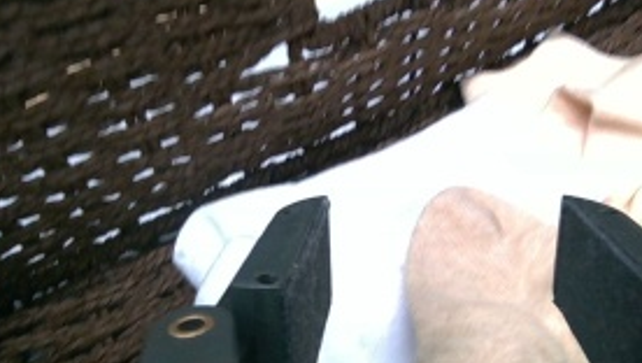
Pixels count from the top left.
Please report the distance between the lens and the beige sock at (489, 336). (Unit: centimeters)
The beige sock at (489, 336) sits about 13.0cm away.
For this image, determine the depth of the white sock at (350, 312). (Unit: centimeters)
I'd estimate 14.9cm.
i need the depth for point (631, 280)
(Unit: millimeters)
69mm.
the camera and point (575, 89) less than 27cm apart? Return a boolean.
true
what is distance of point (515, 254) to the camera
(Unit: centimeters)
Its depth is about 15.7cm.
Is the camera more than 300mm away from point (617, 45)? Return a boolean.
false
